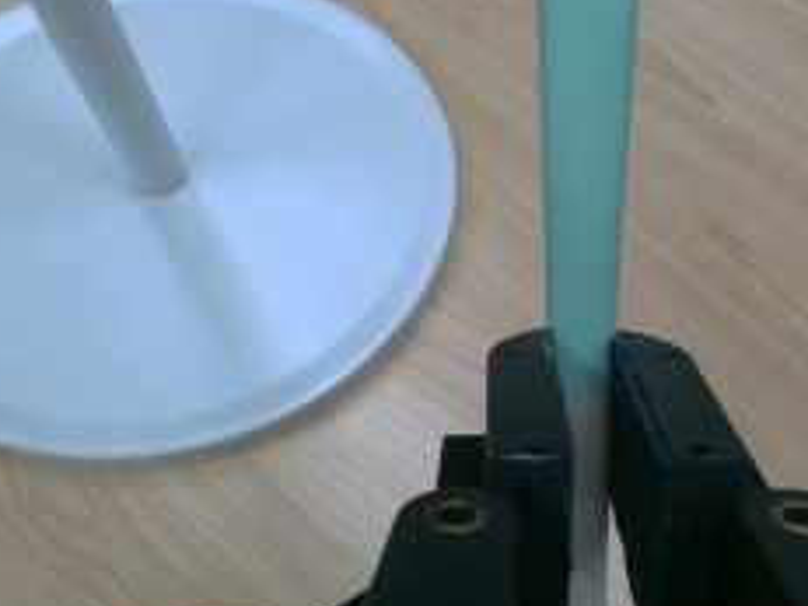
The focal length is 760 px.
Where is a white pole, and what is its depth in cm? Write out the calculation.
Location: (103, 75)
Edges: (68, 67), (124, 39)
Apparent span = sqrt((124 - 68)**2 + (67 - 39)**2) = 63 px
Real span ~ 1.8 cm
Depth = focal length * real span / apparent span = 760 * 1.8 / 63 = 21.7 cm
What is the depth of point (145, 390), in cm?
23.5
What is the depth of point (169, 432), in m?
0.229
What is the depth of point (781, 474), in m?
0.253
